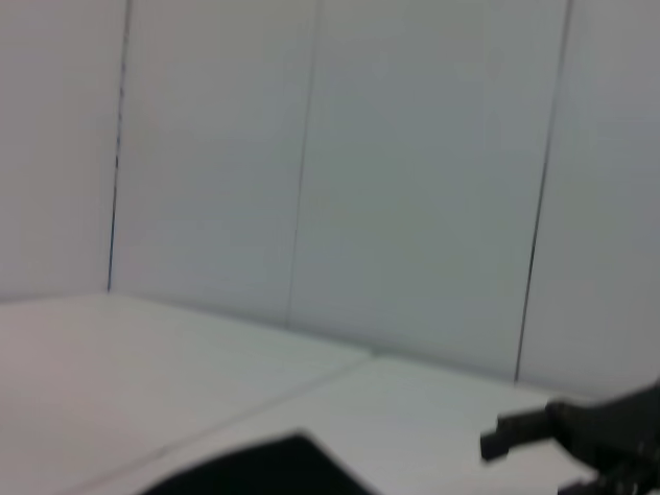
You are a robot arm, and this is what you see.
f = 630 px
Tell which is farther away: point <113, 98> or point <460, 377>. point <113, 98>
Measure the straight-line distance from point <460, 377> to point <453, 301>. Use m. 0.108 m
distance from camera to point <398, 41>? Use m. 0.903 m
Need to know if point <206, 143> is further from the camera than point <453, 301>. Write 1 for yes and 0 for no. 1
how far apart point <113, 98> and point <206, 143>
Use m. 0.185 m
